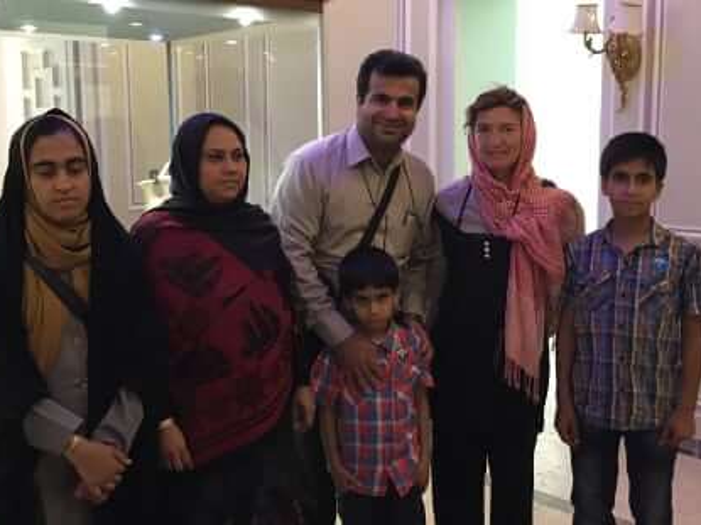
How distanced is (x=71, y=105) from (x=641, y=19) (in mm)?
2439

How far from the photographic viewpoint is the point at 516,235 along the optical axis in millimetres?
1944

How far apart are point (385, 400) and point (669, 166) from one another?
6.72ft

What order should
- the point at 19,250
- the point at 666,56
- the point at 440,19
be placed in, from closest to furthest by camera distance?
the point at 19,250 < the point at 666,56 < the point at 440,19

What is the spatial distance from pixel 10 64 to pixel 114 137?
0.56 m

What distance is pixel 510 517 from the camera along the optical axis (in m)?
2.06

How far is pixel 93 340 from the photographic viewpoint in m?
1.56

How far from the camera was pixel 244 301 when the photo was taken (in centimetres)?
174

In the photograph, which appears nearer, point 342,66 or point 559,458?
point 559,458

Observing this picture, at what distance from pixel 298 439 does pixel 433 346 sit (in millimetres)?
401

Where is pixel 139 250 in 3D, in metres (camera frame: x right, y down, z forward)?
(-0.42, -0.02, 1.66)

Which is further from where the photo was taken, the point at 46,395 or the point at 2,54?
the point at 2,54

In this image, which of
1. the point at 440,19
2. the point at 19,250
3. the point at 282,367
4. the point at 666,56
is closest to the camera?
the point at 19,250

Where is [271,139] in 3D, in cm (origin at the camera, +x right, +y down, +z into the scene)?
(-41, -64, 440)

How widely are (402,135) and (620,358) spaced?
0.73 metres

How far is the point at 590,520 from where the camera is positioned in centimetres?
207

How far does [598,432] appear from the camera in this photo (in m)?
2.04

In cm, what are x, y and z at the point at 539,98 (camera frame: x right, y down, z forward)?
(122, -106, 553)

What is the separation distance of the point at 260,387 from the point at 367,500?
1.37ft

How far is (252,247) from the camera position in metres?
1.79

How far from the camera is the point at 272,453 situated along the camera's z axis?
1.86m

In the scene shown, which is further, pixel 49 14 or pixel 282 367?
pixel 49 14

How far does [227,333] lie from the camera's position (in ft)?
5.63
